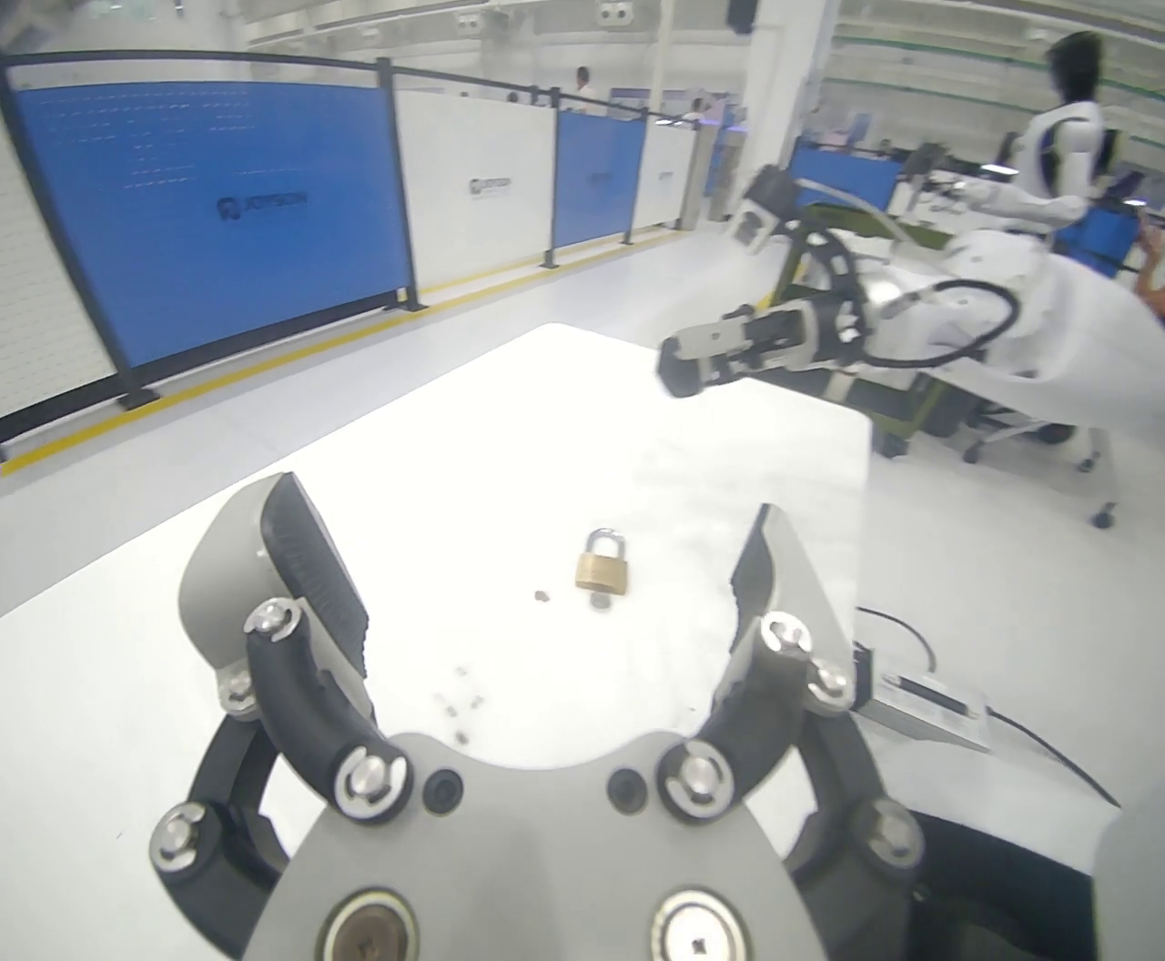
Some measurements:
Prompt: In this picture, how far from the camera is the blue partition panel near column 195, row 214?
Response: about 155.2 centimeters

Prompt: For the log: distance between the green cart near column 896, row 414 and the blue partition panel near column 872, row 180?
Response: about 429.2 centimeters

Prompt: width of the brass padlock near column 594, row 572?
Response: about 4.3 centimeters

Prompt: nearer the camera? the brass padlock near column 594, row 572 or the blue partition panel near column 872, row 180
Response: the brass padlock

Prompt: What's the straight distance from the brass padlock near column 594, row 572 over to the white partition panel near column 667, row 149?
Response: about 509.4 centimeters

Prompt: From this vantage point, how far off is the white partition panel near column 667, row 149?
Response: about 407.8 centimeters

